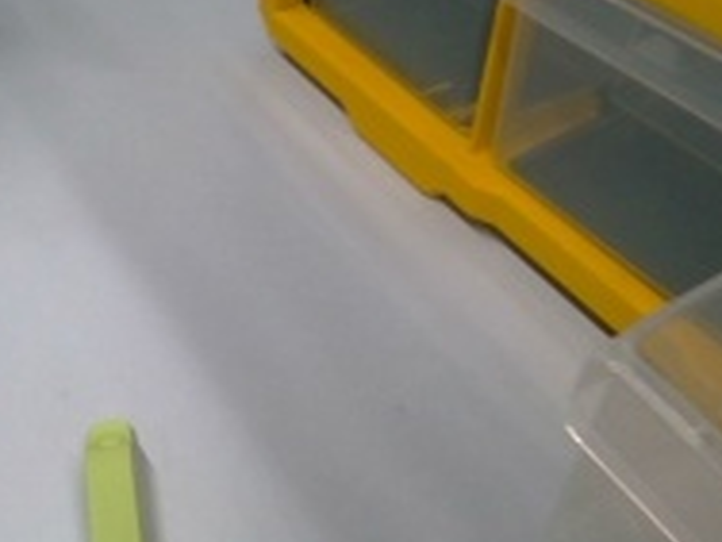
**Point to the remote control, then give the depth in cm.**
Not visible.

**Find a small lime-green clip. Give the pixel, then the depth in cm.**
(113, 532), 22 centimetres

